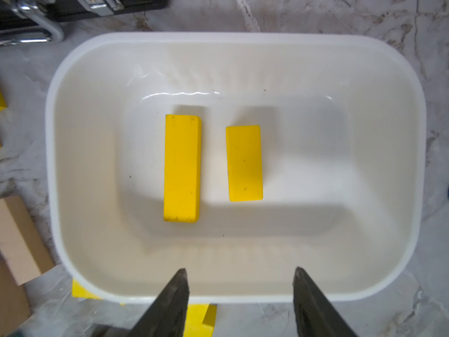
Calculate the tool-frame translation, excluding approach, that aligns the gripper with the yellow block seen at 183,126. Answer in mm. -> 52 mm left, 45 mm up
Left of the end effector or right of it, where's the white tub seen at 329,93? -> right
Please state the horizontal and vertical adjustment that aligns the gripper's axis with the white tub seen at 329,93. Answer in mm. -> 79 mm right, 68 mm up
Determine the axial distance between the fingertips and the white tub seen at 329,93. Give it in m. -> around 0.123 m
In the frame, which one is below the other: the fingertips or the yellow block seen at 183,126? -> the fingertips
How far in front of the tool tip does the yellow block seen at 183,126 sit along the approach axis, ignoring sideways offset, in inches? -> around 4.0 in
